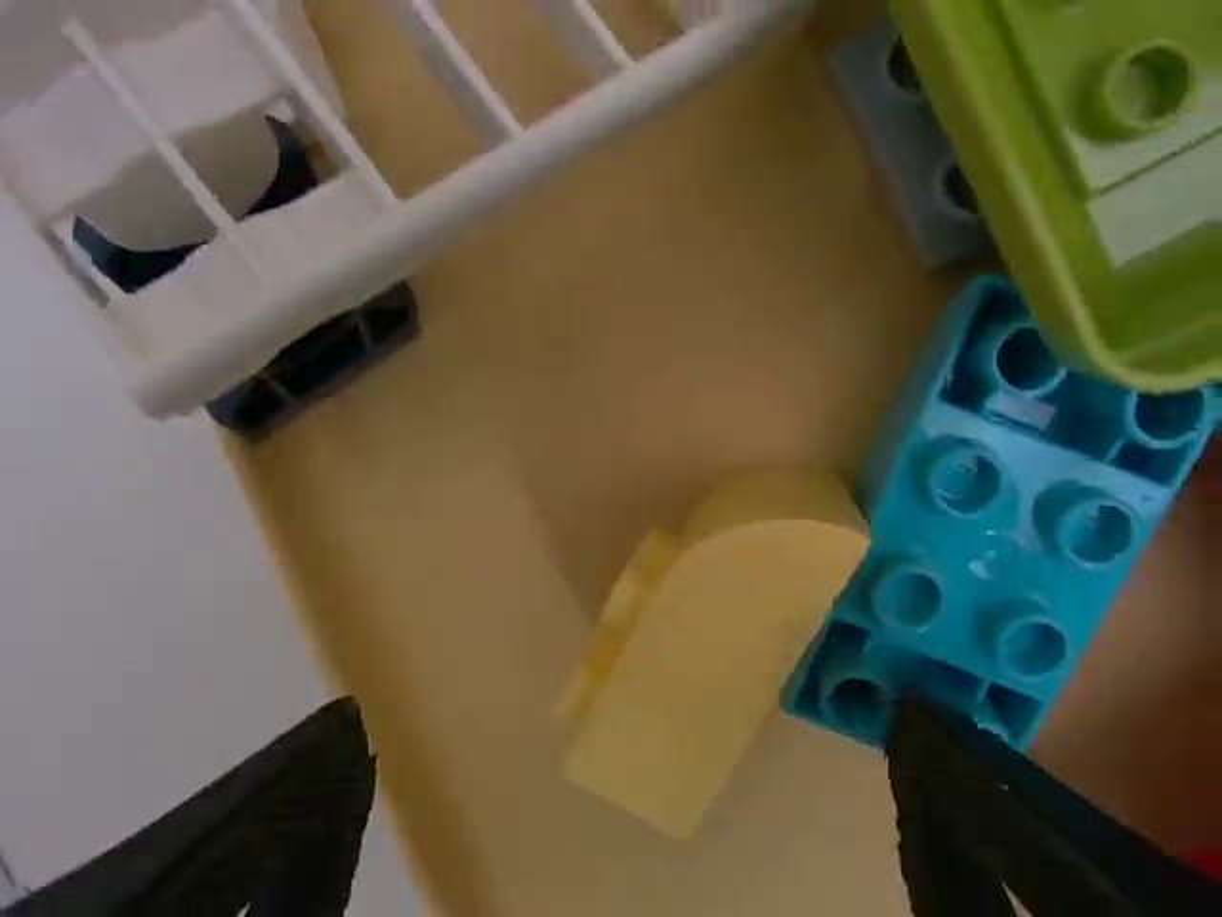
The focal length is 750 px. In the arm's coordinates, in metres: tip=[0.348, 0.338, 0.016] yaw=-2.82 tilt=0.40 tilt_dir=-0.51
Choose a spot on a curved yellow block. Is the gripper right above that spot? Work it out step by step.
Curved yellow block: at (711, 660)
Where the gripper would land: (643, 714)
Gap right in the image ≈ 0.009 m
Gap up in the image ≈ 0.009 m
Image right, in the arm's axes = (cos(yaw), sin(yaw)) = (cos(-2.82), sin(-2.82)) = (-0.949, -0.316)
Image up, in the arm's axes = (-sin(yaw), cos(yaw)) = (0.316, -0.949)
Move = gap right · image right + gap up · image up = 0.009 · (-0.949, -0.316) + 0.009 · (0.316, -0.949) = (-0.006, -0.011) m
New position = tip + move = (0.348, 0.338) + (-0.006, -0.011) = (0.342, 0.327) m
Length of the move = √((-0.006)² + (-0.011)²) = 0.013 m
Lined up (within 0.02 m)? 0.013 < 0.02, so yes
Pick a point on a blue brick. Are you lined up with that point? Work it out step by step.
Blue brick: at (1011, 518)
Where the gripper would land: (643, 714)
Gap right in the image ≈ 0.047 m
Gap up in the image ≈ 0.027 m
Image right, in the arm's axes = (cos(yaw), sin(yaw)) = (cos(-2.82), sin(-2.82)) = (-0.949, -0.316)
Image up, in the arm's axes = (-sin(yaw), cos(yaw)) = (0.316, -0.949)
Move = gap right · image right + gap up · image up = 0.047 · (-0.949, -0.316) + 0.027 · (0.316, -0.949) = (-0.036, -0.040) m
New position = tip + move = (0.348, 0.338) + (-0.036, -0.040) = (0.312, 0.298) m
Length of the move = √((-0.036)² + (-0.040)²) = 0.054 m
Lined up (within 0.02 m)? 0.054 ≥ 0.02, so no
